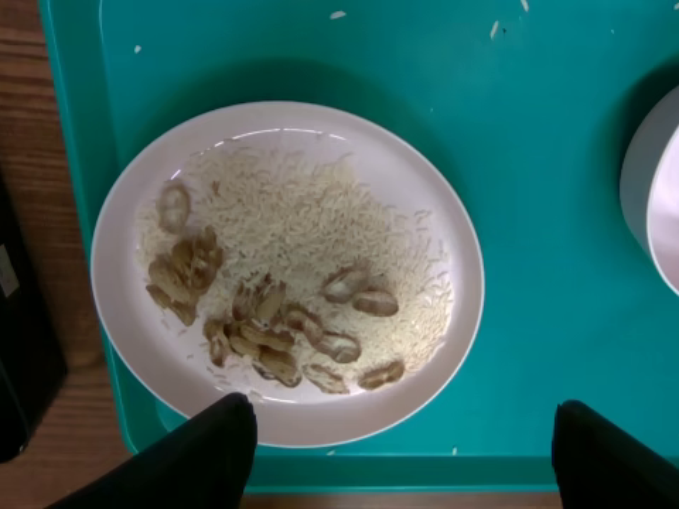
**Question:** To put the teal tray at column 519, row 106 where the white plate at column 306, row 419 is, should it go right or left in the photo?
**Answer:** left

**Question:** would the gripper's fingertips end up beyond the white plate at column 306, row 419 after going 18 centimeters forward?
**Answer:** yes

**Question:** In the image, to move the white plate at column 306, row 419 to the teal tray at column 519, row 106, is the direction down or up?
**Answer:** up

